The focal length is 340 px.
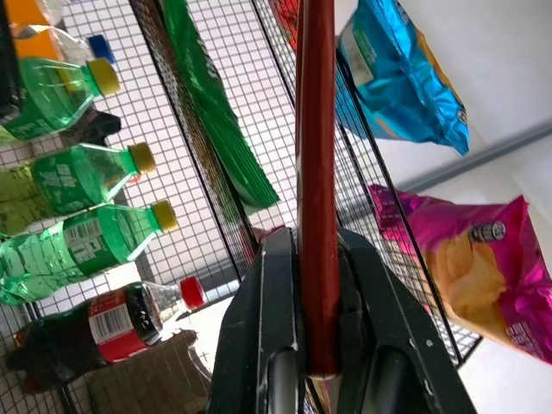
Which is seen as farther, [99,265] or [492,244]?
[99,265]

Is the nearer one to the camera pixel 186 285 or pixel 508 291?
pixel 508 291

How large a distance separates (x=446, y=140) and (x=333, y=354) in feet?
0.82

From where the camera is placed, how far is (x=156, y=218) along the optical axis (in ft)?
1.05

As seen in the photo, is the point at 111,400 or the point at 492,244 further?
the point at 111,400

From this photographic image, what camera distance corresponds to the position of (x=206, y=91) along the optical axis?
18.2 cm

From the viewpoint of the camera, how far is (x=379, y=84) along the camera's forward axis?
26.0 centimetres

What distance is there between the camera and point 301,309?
0.216 feet

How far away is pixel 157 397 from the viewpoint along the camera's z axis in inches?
14.30

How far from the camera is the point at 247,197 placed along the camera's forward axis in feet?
0.60

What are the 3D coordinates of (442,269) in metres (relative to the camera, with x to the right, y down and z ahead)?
(0.138, 0.052, 0.273)

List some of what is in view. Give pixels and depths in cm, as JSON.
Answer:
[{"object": "red handle", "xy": [318, 173], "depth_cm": 6.6}, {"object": "red cap", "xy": [192, 292], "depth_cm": 30.3}]

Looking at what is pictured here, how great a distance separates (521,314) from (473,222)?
0.234ft

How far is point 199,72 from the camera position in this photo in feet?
0.60

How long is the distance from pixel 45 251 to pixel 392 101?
31.1 centimetres

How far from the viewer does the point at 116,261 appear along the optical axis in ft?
0.99

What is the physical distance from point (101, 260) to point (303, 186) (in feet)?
0.92

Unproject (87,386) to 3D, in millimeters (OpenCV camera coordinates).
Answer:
(-199, 196, 362)
